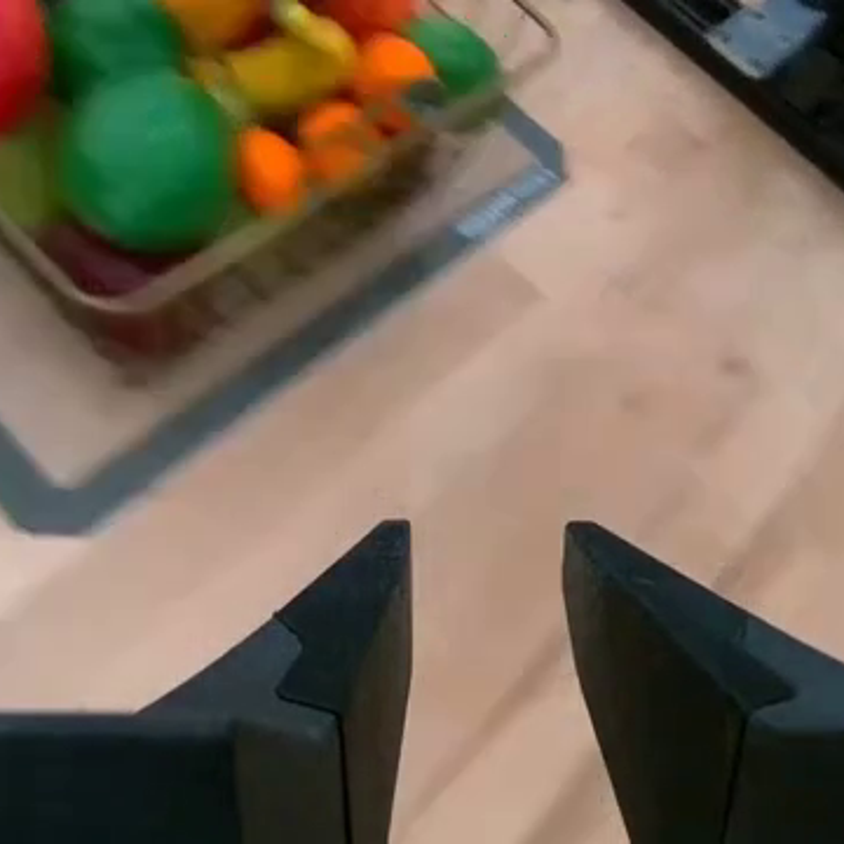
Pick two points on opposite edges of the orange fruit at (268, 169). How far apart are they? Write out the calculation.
True span ≈ 2.8 cm
Opposite edges: (240, 169), (303, 169)
Apparent span = 303 - 240 = 63 px
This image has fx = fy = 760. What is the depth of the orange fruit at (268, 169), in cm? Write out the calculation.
Depth = focal length × true span / apparent span = 760 × 2.8 / 63 = 33.8 cm
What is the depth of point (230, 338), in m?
0.410
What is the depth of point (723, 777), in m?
0.062
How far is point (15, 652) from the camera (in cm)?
32.5
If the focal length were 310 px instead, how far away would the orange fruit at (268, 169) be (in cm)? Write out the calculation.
Depth = focal length × true span / apparent span = 310 × 2.8 / 63 = 13.8 cm
